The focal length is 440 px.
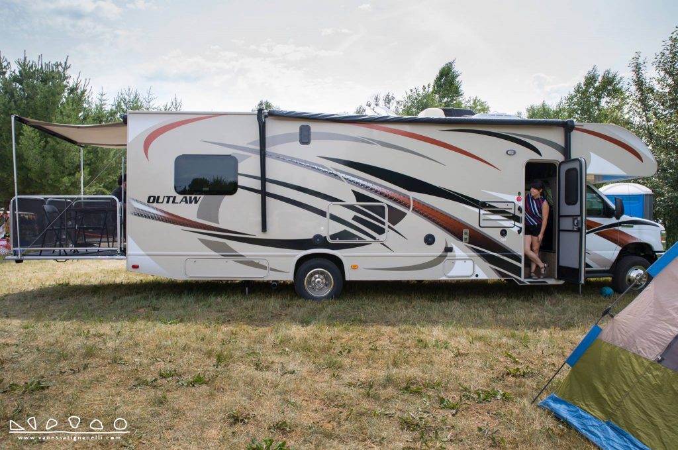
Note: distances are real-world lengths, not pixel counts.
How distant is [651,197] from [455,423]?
499 inches

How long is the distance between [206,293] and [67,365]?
3076 mm

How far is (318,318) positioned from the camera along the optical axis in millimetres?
5609

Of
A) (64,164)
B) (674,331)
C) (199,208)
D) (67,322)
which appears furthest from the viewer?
(64,164)

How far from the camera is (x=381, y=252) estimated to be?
642cm

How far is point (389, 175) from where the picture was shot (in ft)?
21.1

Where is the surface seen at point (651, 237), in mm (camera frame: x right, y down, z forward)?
(5111, 206, 7133)

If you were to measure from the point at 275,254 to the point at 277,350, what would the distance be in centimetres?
214

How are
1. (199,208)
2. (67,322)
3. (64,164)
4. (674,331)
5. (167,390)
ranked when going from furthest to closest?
(64,164)
(199,208)
(67,322)
(167,390)
(674,331)

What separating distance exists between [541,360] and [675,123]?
51.8ft

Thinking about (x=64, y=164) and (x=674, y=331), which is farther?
(x=64, y=164)

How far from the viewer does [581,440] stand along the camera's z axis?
2785 millimetres

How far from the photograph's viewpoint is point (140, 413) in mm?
3105

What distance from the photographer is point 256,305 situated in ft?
20.3

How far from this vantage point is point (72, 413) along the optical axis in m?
3.11

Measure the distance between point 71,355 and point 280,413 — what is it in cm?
237

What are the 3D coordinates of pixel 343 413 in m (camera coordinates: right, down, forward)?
(0.03, 1.36, 3.16)

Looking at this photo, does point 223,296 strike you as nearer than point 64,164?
Yes

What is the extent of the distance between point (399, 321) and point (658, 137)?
50.0 ft

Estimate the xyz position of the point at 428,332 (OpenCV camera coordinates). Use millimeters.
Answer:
(1037, 1240, 5047)

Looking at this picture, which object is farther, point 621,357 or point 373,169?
point 373,169

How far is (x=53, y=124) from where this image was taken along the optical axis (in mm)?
6645

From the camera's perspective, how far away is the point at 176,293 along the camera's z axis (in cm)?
698
